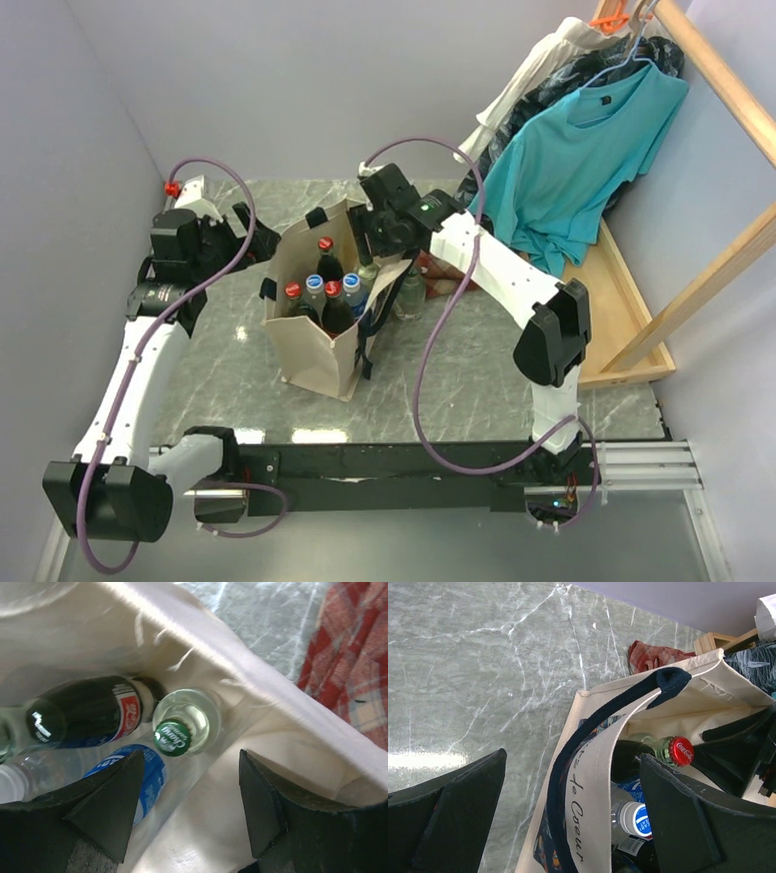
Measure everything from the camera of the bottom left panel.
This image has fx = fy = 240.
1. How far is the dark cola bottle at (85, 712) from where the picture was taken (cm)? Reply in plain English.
The dark cola bottle at (85, 712) has a depth from the camera of 16.1cm.
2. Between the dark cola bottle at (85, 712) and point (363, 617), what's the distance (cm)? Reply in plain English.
Point (363, 617) lies at a distance from the dark cola bottle at (85, 712) of about 30.0cm.
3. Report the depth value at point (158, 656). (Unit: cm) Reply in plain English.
The z-distance from the camera to point (158, 656) is 29.8cm.
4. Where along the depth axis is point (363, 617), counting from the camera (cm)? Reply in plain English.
The range from the camera to point (363, 617) is 26.1cm.
